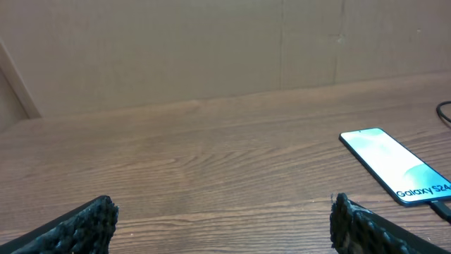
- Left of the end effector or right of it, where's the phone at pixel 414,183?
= right
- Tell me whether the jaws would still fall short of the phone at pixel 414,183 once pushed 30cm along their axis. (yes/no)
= no
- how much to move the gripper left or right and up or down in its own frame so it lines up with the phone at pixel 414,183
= 24.2cm to the right; 12.1cm down
